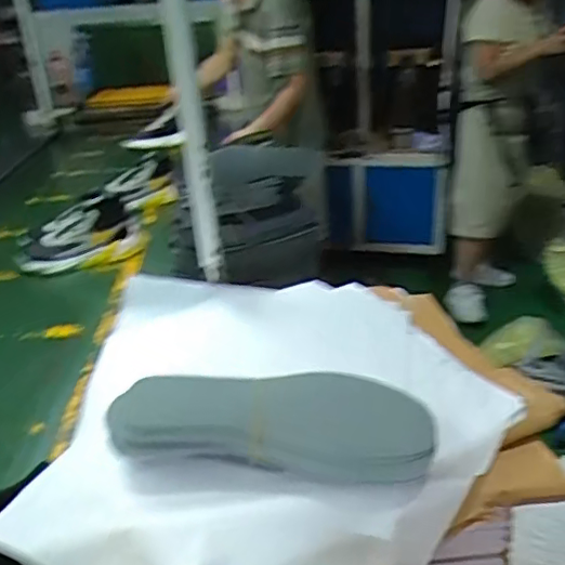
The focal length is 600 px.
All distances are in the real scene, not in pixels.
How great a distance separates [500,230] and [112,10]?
6.149 ft

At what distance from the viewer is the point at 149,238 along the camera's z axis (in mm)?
1568

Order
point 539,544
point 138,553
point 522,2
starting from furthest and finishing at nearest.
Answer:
point 522,2
point 539,544
point 138,553

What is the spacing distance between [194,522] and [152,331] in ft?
0.953

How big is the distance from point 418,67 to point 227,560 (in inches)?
90.44

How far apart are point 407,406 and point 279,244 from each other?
0.609 meters

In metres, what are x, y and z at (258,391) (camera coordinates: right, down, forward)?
(-0.020, 0.088, 0.487)

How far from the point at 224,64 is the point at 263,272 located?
1.875 meters

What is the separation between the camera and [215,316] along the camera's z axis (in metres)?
0.702

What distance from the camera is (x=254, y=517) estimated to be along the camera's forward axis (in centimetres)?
43.9

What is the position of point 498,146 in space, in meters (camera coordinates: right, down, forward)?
(0.773, -0.486, 2.162)

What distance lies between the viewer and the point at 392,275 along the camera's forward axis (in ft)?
8.285

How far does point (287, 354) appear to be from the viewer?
679 mm

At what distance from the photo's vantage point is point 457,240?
87.39 inches

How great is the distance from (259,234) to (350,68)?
5.013 feet

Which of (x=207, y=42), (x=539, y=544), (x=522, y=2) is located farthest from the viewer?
(x=207, y=42)

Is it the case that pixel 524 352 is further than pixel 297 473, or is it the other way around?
pixel 524 352

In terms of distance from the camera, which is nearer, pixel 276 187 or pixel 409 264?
pixel 276 187

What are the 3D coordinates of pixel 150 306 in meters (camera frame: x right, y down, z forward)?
(-0.154, 0.029, 0.707)

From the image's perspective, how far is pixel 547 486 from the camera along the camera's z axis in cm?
49.2

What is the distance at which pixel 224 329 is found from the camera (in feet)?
2.287

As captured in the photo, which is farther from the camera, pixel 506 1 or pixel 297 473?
pixel 506 1

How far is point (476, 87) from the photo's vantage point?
2.097m
